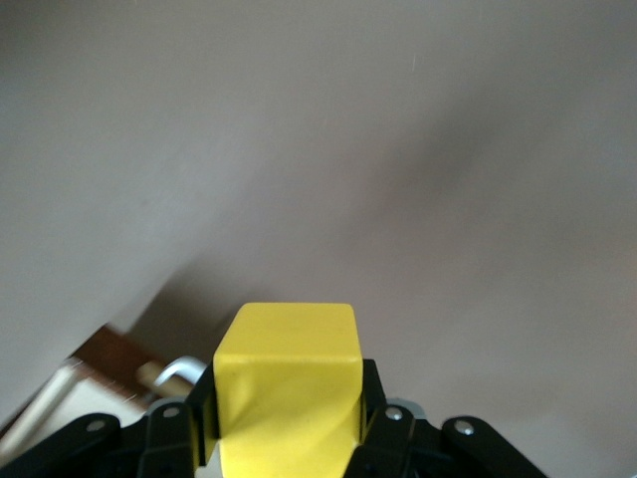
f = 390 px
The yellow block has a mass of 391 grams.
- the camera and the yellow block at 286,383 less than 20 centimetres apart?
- yes
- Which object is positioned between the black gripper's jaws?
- The yellow block is between the black gripper's jaws.
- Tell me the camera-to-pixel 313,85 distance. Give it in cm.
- approx. 47.2 centimetres
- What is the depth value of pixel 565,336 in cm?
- approx. 57.1 centimetres
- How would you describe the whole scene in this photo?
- A yellow block with rounded edges sits between the black jaws of a gripper at the bottom of the view. Behind it is a plain grey surface with soft shadows. At the lower left there is a partly visible brown and white object near a curved, shiny metallic-looking piece.
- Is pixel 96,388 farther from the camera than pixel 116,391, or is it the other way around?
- pixel 96,388
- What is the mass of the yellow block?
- 391 grams
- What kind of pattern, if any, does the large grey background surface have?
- It is plain, with only soft, blurry shadows across it.
